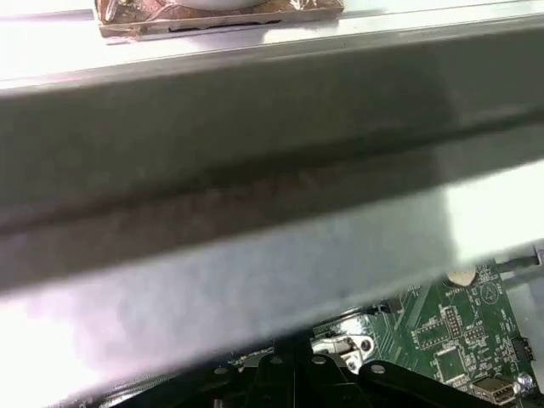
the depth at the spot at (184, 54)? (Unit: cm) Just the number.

20.7

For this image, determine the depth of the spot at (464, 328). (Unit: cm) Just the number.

19.1

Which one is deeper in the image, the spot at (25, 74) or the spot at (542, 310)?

spot at (542, 310)

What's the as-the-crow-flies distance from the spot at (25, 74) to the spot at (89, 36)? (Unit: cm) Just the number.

4.2

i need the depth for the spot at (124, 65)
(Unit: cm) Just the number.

19.8

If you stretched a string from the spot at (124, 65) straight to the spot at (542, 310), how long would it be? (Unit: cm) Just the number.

30.8

